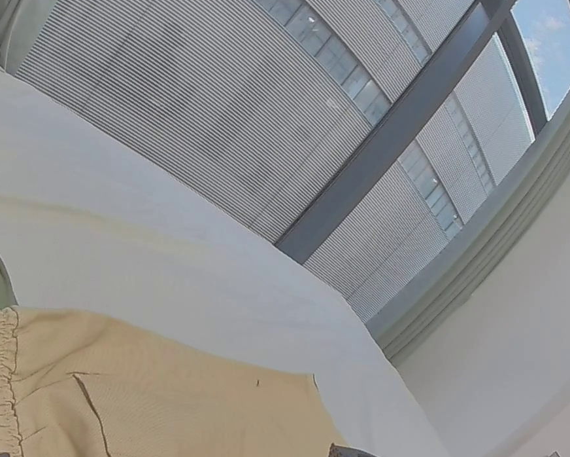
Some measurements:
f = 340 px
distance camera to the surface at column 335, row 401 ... 0.55 m
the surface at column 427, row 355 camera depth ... 2.03 m
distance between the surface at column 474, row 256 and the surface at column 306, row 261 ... 1.01 m
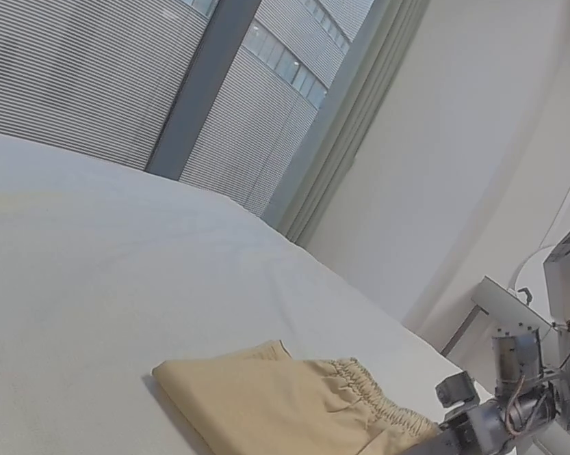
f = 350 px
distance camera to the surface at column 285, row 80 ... 1.79 m
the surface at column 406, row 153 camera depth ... 2.17 m
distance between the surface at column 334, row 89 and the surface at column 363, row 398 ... 1.81 m
